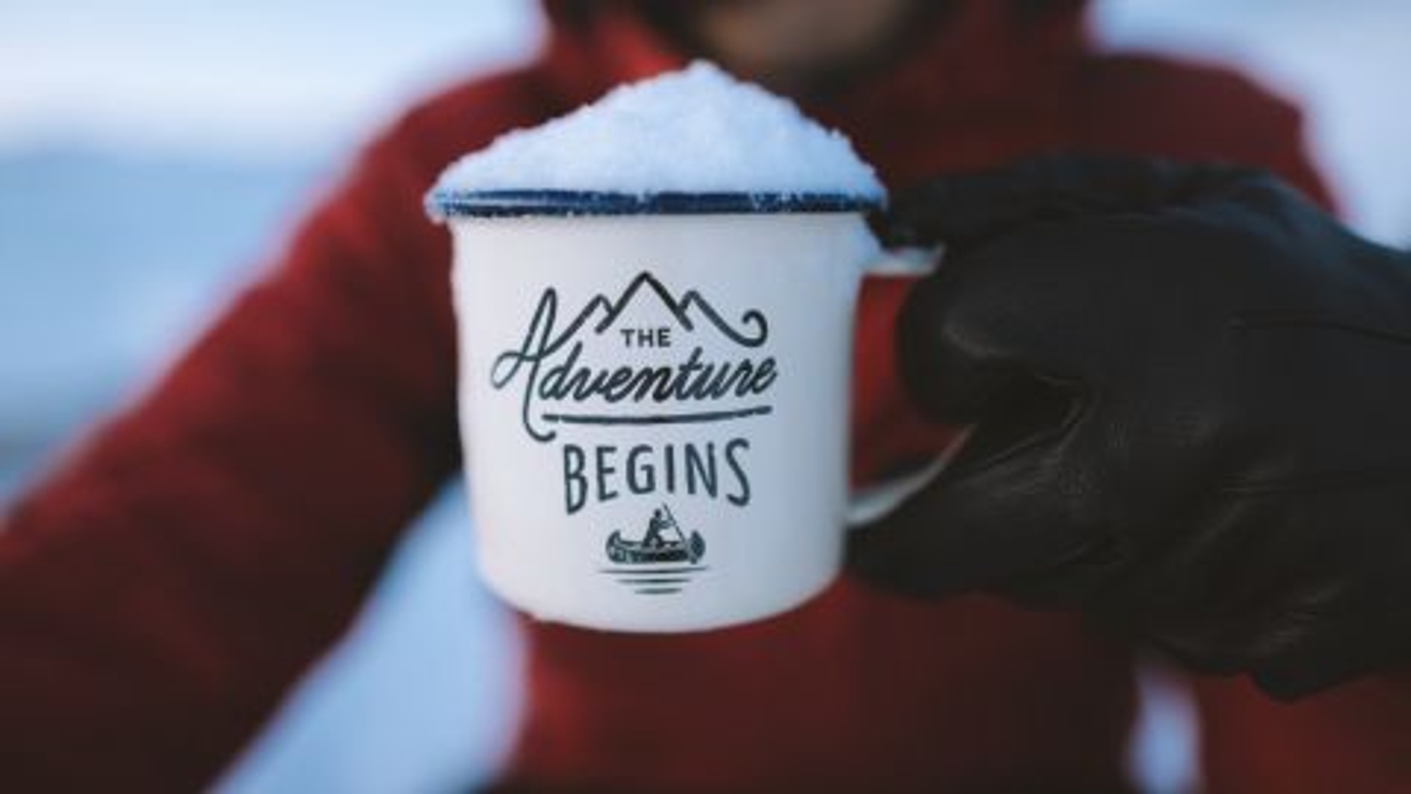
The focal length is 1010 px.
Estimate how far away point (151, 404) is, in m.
0.305
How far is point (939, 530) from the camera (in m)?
0.209
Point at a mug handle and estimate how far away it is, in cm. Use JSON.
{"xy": [921, 474], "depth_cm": 22.9}
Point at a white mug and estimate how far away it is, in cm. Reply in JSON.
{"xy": [659, 398], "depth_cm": 18.0}
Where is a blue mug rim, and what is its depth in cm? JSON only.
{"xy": [633, 204], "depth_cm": 16.9}
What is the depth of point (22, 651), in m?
0.260
